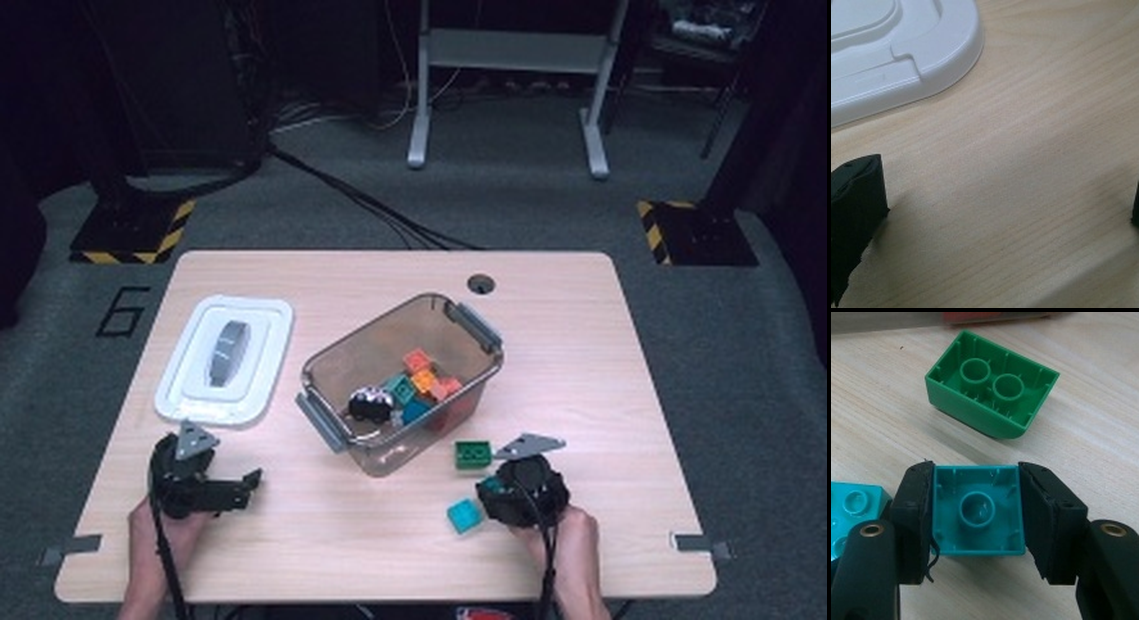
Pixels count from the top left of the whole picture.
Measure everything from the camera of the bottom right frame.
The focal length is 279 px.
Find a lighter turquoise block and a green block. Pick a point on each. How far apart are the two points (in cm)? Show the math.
Lighter turquoise block: at (831, 521), depth ≈ 10.2 cm
Green block: at (992, 392), depth ≈ 11.8 cm
Difference in the image plane ≈ 8.0 cm
Depth difference = 11.8 − 10.2 = 1.6 cm
Total distance = √(difference in the image plane² + depth difference²) = √(8.0² + 1.6²) = 8.2 cm
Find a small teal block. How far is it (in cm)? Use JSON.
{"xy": [976, 510], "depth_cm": 9.3}
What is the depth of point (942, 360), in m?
0.119
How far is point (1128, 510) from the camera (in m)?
0.119
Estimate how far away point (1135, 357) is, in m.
0.147
